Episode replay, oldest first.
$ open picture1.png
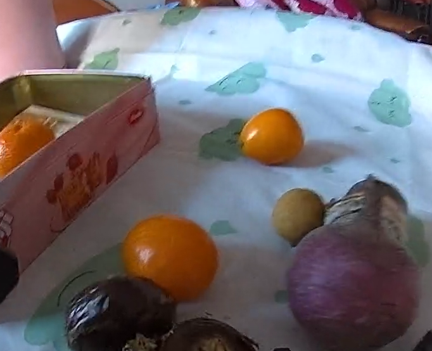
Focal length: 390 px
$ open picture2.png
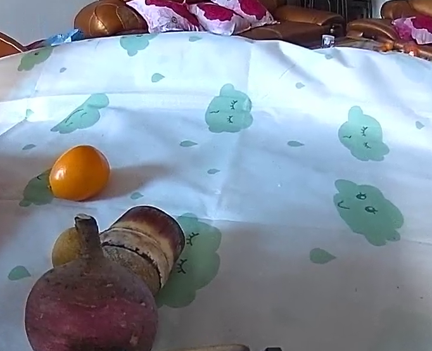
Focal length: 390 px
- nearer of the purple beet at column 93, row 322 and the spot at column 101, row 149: the purple beet at column 93, row 322
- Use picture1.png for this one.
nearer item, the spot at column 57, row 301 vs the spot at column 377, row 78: the spot at column 57, row 301
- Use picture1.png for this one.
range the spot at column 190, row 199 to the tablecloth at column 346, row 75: 23.6 cm
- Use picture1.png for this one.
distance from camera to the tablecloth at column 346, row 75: 36.4 cm
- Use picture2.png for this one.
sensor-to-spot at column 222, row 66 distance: 37.6 cm
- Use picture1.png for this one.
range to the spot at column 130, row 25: 45.3 cm
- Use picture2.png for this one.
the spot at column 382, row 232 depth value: 21.2 cm
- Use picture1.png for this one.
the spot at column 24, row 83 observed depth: 31.4 cm
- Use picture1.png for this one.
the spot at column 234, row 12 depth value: 42.5 cm
